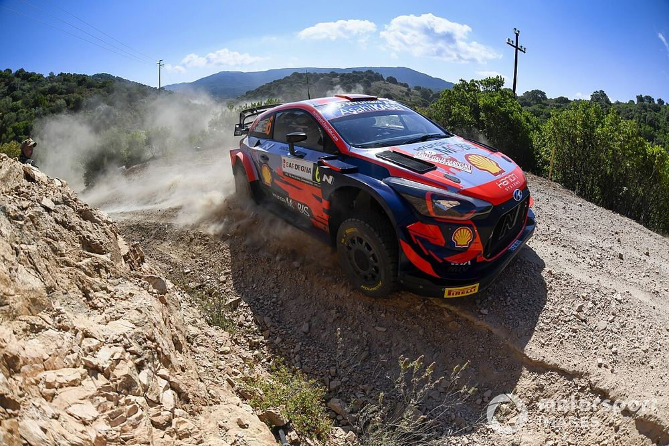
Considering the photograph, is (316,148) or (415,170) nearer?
(415,170)

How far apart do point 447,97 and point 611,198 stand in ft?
27.7

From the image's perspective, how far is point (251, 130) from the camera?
6.04 m

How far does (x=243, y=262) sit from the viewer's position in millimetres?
5398

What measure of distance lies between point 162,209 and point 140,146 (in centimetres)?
1390

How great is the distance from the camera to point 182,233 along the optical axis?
6145 millimetres

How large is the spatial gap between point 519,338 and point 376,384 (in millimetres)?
1400

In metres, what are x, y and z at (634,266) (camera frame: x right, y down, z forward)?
(3.73, 0.54, 5.07)

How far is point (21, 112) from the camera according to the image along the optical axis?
3209 centimetres

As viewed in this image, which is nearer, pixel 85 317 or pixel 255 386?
pixel 85 317

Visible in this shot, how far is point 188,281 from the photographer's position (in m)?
5.17

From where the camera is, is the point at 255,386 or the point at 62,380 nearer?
the point at 62,380

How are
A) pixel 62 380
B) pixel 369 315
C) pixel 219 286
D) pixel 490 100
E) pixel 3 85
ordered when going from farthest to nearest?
pixel 3 85
pixel 490 100
pixel 219 286
pixel 369 315
pixel 62 380

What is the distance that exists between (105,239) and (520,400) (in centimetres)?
386

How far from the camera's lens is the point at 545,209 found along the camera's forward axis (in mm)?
6566

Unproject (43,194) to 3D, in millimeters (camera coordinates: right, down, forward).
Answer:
(-2430, -240, 3408)

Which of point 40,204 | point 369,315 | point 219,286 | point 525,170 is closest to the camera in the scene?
point 40,204

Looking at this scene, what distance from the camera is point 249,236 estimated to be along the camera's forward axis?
5.77 m

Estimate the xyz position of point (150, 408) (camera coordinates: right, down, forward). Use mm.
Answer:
(-1071, 1084, 2377)

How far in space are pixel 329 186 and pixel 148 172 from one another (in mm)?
8794

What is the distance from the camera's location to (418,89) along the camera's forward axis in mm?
67375

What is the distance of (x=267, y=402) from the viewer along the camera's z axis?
3.21 m

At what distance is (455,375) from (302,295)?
74.3 inches
